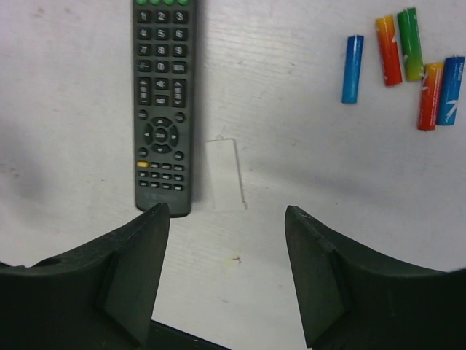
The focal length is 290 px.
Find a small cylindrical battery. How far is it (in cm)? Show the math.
Position in the image: (354, 45)
Edge pixels: (349, 103), (356, 35)
Span in pixels = √((356 − 349)² + (103 − 35)²) = 68 px
Physical span ≈ 4.3 cm
Distance = focal length × physical span / span in pixels = 290 × 4.3 / 68 = 18.3 cm
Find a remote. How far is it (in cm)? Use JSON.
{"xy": [164, 23], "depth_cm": 19.8}
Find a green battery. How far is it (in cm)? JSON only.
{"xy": [408, 16], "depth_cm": 17.5}
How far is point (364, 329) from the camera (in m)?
0.065
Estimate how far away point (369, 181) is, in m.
0.217
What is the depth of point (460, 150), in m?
0.199
